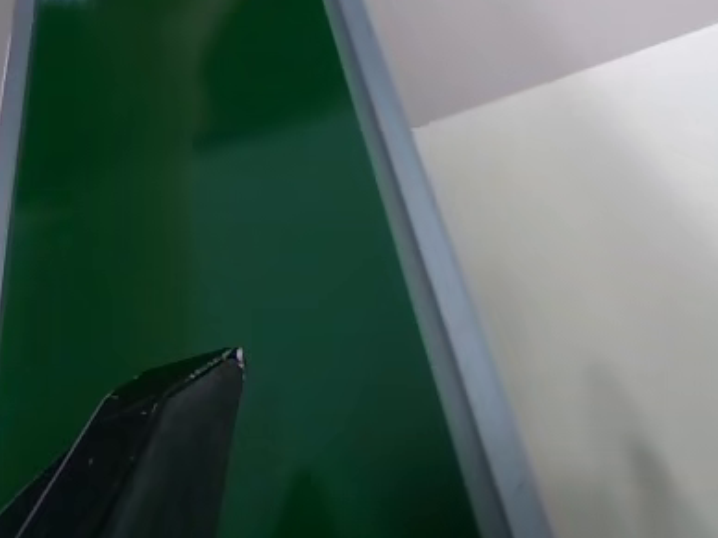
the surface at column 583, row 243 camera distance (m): 0.19
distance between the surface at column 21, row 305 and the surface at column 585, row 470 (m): 0.12
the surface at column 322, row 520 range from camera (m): 0.11
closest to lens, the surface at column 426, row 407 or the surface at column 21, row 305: surface at column 426, row 407
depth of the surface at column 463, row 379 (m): 0.14
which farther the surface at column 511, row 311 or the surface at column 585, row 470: surface at column 511, row 311
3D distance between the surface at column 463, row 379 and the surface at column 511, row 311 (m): 0.05
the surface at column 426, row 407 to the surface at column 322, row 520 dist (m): 0.03
